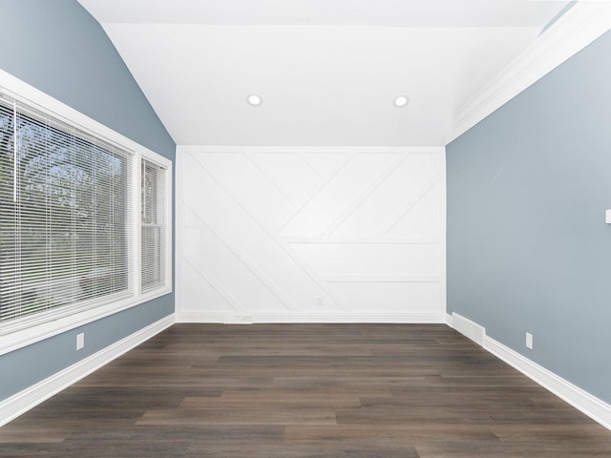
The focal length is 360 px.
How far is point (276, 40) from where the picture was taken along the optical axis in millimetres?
3330

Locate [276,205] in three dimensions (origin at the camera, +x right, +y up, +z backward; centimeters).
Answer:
(-39, 32, -488)

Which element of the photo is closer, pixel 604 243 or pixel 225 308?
pixel 604 243

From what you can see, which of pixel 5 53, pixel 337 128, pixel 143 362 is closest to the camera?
pixel 5 53

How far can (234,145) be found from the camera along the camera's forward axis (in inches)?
191

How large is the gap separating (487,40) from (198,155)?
3563 millimetres

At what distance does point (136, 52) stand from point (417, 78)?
9.18ft

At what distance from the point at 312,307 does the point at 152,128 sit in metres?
2.99

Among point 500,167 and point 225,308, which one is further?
point 225,308

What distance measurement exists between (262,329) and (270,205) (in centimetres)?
161

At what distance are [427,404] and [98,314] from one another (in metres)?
2.73

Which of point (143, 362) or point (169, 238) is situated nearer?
point (143, 362)

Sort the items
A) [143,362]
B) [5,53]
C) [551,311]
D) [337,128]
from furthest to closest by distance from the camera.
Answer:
[337,128] → [143,362] → [551,311] → [5,53]

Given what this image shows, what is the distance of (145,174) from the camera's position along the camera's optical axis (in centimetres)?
423

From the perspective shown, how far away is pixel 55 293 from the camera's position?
2.72 meters

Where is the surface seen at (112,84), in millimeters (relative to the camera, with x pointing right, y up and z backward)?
(-1805, 1350, -3379)

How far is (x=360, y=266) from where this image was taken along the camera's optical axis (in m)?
4.88

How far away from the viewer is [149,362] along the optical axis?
329cm

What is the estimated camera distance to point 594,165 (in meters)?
2.31

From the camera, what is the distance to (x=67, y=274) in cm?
285

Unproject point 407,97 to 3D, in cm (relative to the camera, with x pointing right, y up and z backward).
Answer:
(113, 146, -402)

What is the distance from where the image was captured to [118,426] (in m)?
2.17

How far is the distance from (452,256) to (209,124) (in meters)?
3.48
